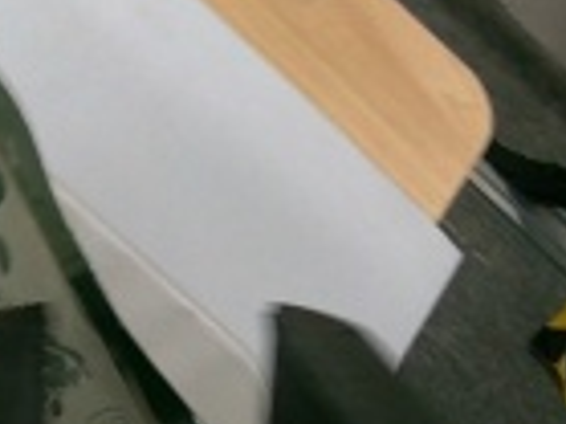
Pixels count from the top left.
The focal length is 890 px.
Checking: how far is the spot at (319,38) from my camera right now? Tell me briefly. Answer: It's 36.0cm away.
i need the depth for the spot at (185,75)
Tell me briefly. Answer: I'd say 29.8cm.
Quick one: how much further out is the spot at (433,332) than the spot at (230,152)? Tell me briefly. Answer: Looks like 85.0cm.
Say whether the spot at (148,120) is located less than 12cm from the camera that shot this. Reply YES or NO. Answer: NO
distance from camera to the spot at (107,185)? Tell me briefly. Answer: 26.7cm from the camera.
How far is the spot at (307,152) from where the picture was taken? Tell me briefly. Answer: About 31.3cm from the camera.
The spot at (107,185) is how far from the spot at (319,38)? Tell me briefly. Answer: Looks like 12.7cm.
